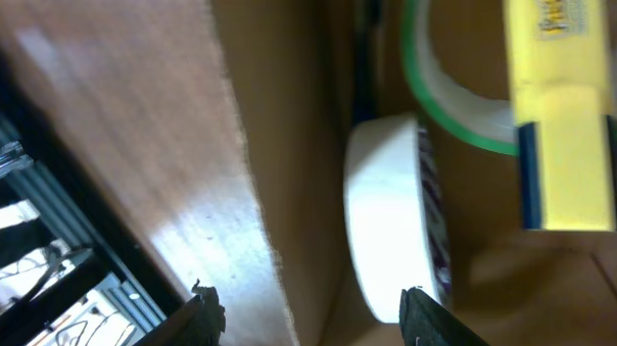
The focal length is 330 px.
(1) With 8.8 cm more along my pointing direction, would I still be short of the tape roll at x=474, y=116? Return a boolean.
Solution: false
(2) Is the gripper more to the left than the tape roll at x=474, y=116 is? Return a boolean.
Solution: true
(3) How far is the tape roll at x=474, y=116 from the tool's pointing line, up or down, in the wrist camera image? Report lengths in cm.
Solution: up by 4.2 cm
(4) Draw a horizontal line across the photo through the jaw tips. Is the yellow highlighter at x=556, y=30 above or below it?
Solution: above
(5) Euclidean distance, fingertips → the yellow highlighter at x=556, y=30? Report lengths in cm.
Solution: approximately 11.3 cm
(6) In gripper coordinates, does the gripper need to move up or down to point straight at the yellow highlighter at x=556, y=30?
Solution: up
